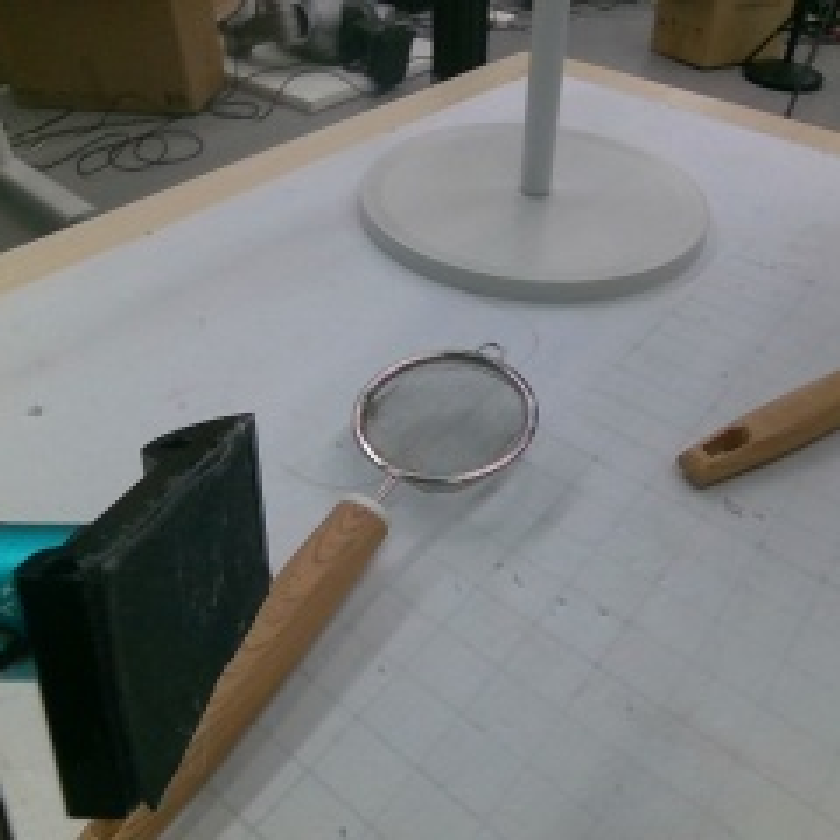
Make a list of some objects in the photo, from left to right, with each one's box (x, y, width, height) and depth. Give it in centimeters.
metal ladle wooden handle: [80, 497, 308, 343], 22.4 cm
white round stand: [360, 122, 347, 179], 43.7 cm

